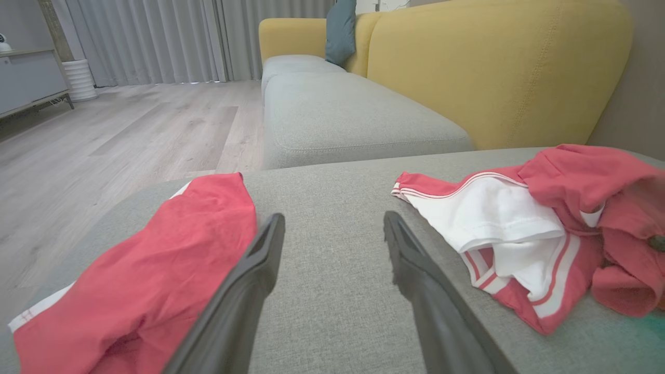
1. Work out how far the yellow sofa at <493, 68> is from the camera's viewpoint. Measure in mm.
649
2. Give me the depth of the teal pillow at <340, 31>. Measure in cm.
165.1
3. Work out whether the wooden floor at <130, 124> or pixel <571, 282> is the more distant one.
wooden floor at <130, 124>
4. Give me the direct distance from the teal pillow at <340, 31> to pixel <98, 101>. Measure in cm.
244.2
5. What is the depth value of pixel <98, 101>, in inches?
93.2
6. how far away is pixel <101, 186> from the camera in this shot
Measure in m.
1.070
